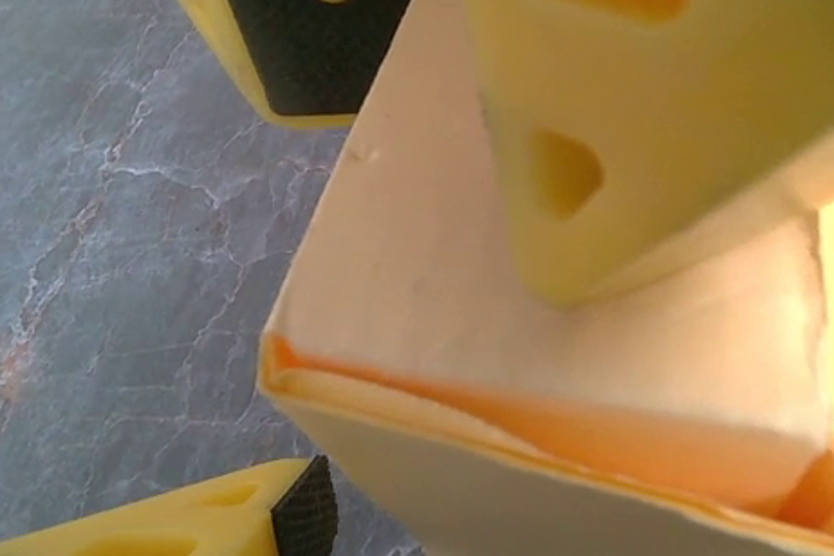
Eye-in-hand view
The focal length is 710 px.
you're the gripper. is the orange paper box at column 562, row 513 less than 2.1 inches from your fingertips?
yes
